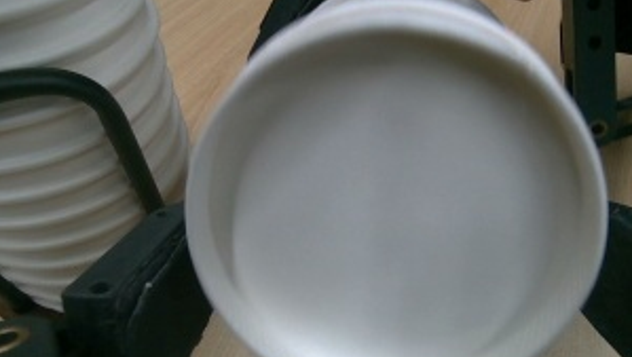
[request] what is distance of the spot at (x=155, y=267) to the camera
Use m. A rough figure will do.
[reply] 0.07 meters
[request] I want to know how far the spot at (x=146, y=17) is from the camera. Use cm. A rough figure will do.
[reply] 14 centimeters
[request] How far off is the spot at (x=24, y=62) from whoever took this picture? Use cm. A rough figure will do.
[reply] 11 centimeters
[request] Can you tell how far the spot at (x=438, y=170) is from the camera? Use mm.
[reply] 59 millimeters
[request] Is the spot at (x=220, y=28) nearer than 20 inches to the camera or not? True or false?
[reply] true
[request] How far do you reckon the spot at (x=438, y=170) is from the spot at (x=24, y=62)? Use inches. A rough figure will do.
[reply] 4 inches
